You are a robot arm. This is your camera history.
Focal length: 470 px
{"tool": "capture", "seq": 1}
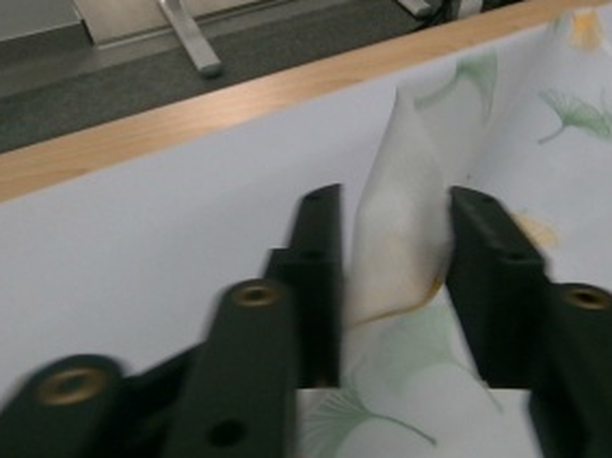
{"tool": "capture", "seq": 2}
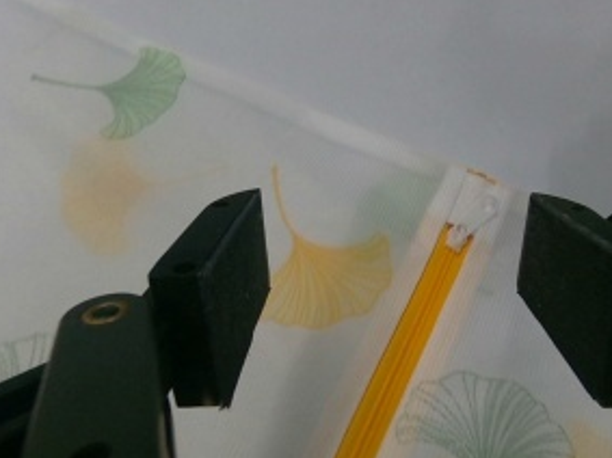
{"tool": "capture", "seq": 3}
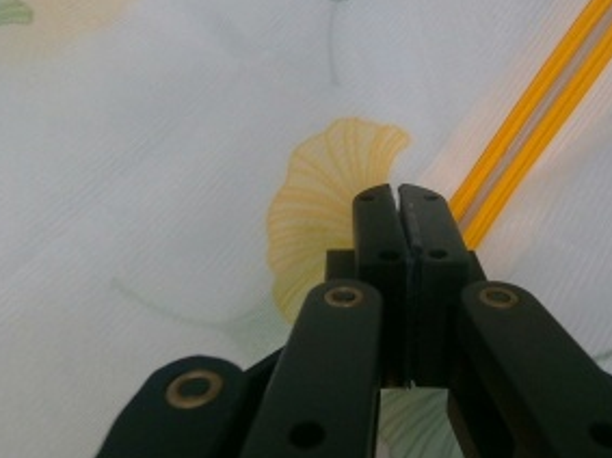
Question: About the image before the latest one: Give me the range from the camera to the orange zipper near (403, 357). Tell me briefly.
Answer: Estimated at 0.147 metres.

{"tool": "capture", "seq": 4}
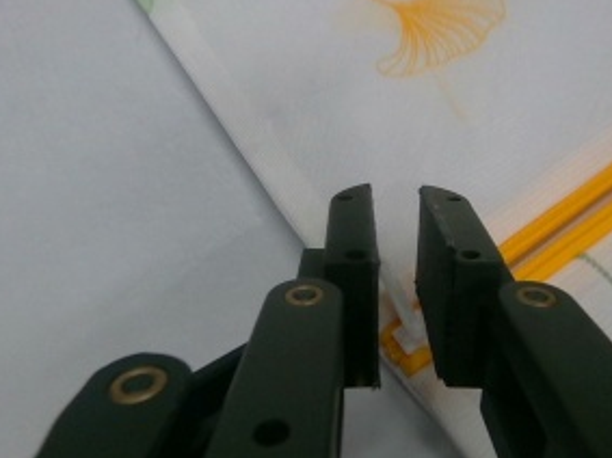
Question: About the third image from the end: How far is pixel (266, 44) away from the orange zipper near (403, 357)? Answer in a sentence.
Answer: My estimate is 0.161 metres.

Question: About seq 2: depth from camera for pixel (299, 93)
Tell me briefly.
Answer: Roughly 0.210 metres from the viewpoint.

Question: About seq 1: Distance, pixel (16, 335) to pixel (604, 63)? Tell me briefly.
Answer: approx 0.425 metres

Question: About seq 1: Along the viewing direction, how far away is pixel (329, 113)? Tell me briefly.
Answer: Approximately 0.314 metres.

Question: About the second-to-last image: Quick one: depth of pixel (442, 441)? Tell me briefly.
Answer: 0.088 metres from the camera.

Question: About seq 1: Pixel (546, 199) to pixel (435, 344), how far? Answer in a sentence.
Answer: I get 0.119 metres.

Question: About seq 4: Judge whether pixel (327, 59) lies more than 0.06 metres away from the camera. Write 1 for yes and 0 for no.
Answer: 1

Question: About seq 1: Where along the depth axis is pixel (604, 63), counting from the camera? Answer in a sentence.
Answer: Pixel (604, 63) sits about 0.345 metres away.

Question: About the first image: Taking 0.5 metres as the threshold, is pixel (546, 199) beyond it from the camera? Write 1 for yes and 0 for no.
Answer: 0

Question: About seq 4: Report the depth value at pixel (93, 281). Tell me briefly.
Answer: Roughly 0.127 metres from the viewpoint.

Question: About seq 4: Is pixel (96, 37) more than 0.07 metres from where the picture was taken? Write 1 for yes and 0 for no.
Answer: 1

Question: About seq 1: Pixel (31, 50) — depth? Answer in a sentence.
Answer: It's roughly 1.567 metres from the lens.

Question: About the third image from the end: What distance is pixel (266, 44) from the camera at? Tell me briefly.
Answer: Roughly 0.229 metres from the viewpoint.

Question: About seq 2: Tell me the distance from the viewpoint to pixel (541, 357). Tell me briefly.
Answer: About 0.147 metres from the camera.

